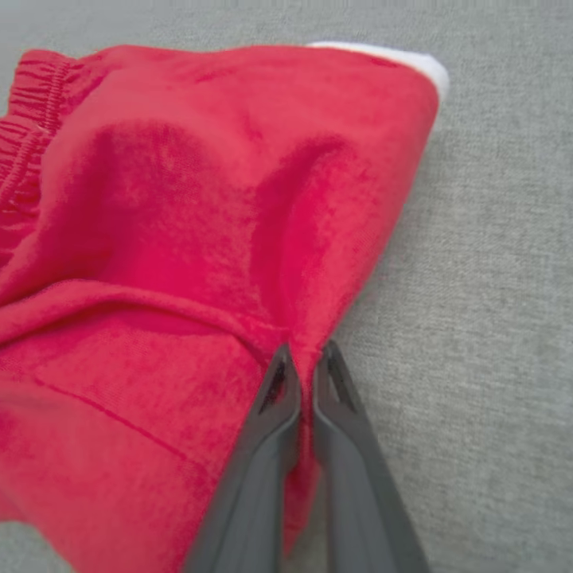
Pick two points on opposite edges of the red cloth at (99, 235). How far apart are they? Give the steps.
Physical size ~ 16.0 cm
Edge pixels: (9, 520), (159, 49)
Apparent size = sqrt((159 - 9)**2 + (520 - 49)**2) = 494 px
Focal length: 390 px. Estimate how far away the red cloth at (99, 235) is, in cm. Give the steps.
Distance = focal length * physical size / apparent size = 390 * 16.0 / 494 = 12.6 cm
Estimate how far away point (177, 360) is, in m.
0.116
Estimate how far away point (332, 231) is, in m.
0.104
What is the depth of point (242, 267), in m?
0.114
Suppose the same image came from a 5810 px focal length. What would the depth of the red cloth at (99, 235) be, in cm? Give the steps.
Distance = focal length * physical size / apparent size = 5810 * 16.0 / 494 = 188.2 cm
